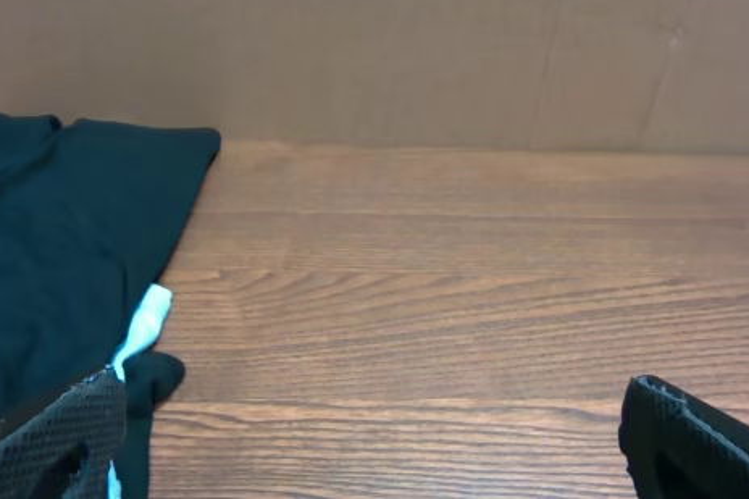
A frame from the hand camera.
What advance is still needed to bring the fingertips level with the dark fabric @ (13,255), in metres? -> Around 0.222 metres to go.
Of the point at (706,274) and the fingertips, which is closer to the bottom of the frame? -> The fingertips are nearer the bottom of the frame than the point at (706,274).
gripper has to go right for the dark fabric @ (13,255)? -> no
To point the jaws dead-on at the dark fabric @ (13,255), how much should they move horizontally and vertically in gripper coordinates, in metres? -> Go 0.238 metres to the left and 0.105 metres down.
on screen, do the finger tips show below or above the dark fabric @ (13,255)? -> The finger tips appear below the dark fabric @ (13,255) in the image.
